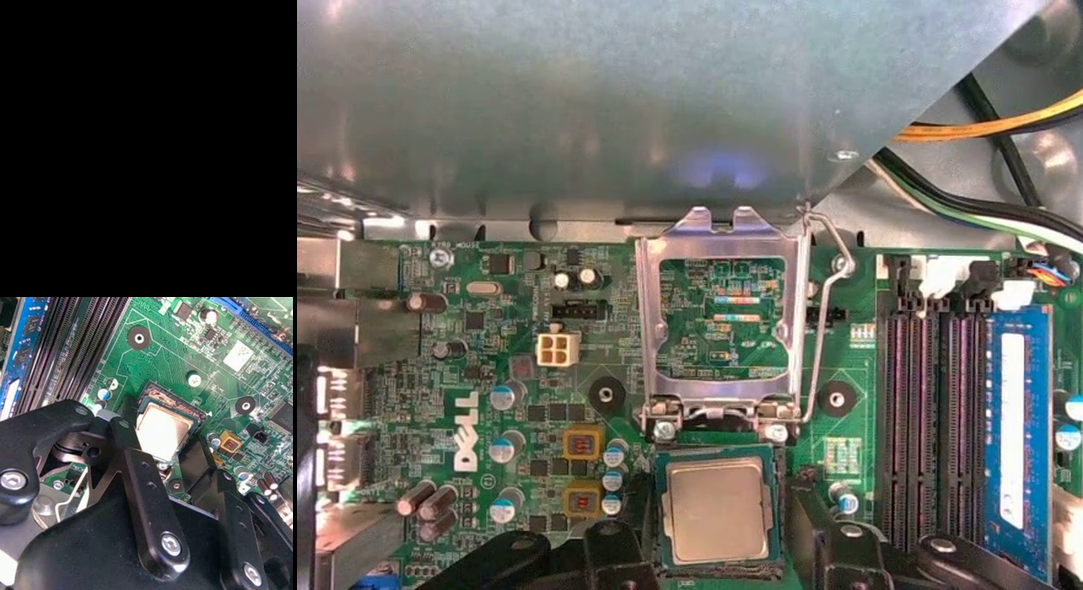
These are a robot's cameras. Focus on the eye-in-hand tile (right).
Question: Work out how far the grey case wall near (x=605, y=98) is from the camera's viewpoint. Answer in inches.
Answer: 2.7 in

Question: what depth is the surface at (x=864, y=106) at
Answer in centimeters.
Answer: 6.8 cm

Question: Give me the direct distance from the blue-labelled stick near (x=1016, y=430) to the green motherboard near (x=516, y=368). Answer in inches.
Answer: 5.8 in

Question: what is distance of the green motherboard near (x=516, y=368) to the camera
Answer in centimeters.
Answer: 15.5 cm

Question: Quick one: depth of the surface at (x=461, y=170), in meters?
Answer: 0.107 m

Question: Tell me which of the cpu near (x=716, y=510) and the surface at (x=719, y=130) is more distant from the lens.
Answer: the cpu near (x=716, y=510)

